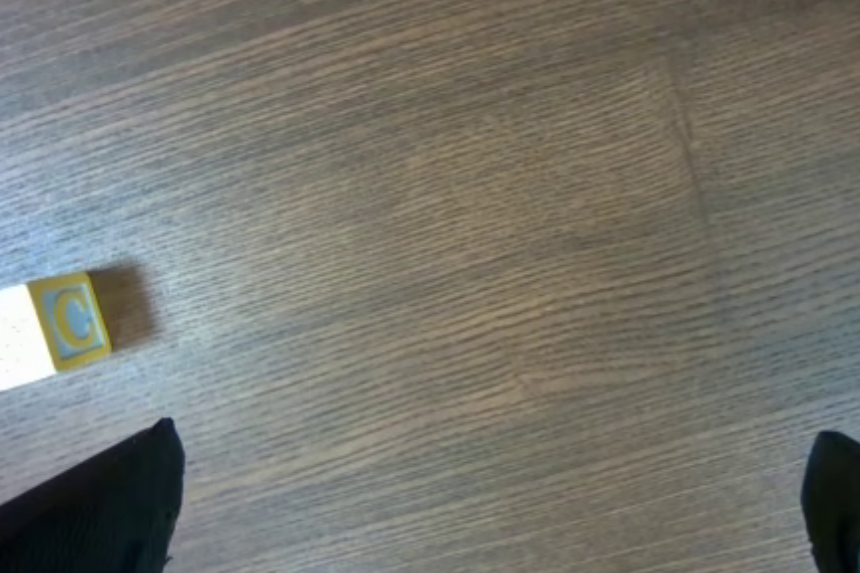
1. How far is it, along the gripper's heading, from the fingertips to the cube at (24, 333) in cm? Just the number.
9.0
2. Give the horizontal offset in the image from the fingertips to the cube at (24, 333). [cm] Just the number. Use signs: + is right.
-14.3
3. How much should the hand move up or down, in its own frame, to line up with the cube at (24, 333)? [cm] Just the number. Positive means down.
3.9
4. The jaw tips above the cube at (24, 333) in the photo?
no
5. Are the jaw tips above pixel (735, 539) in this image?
yes
